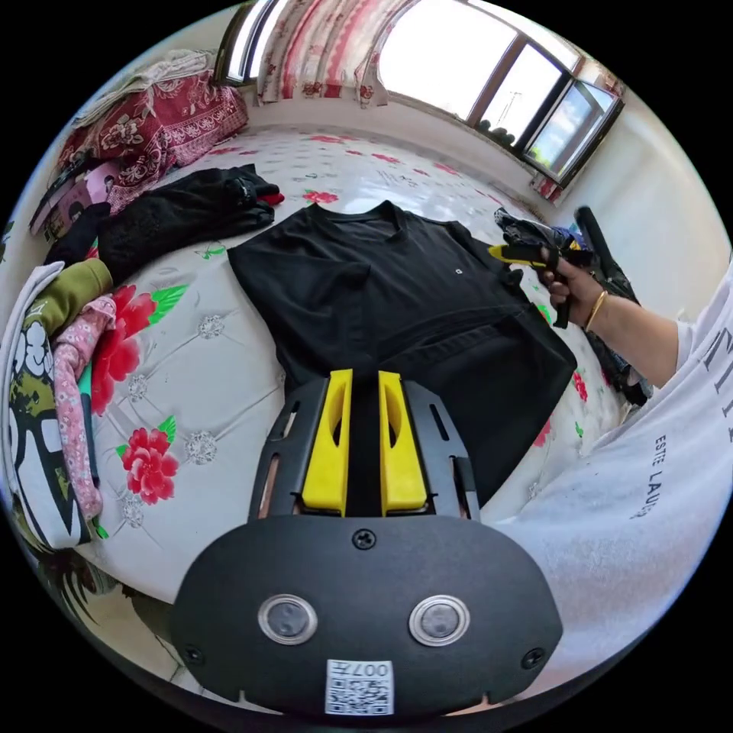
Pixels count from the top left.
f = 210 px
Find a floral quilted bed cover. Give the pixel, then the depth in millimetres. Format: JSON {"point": [191, 382], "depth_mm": 189}
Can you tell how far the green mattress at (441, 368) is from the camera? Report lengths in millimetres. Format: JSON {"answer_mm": null}
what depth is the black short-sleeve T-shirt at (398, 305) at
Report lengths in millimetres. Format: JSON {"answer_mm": 302}
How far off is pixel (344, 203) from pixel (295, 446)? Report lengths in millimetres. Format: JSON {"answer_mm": 546}
